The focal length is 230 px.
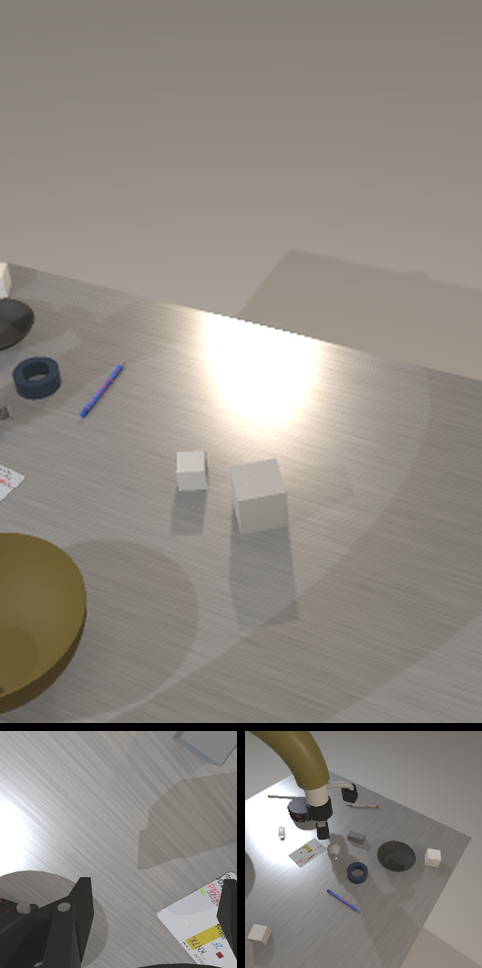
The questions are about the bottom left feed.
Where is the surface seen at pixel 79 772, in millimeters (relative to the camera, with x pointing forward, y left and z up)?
(115, 19, 38)

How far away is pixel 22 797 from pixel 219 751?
95mm

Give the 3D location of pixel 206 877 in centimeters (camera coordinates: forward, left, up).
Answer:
(13.4, -5.2, -1.7)

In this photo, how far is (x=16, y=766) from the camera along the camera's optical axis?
0.380 feet

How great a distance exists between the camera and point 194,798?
116 millimetres

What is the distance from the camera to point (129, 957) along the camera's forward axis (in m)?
0.164

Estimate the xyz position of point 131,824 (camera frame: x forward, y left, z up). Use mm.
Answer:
(124, -7, 14)

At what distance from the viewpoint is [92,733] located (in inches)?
4.23

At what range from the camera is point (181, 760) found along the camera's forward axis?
0.110 metres

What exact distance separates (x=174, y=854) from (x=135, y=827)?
27 millimetres

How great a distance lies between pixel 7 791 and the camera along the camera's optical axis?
0.397ft

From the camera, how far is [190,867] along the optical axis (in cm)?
13.2

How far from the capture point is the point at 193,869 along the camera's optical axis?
5.23 inches

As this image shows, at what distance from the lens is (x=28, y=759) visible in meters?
0.114

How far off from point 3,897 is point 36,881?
26 millimetres
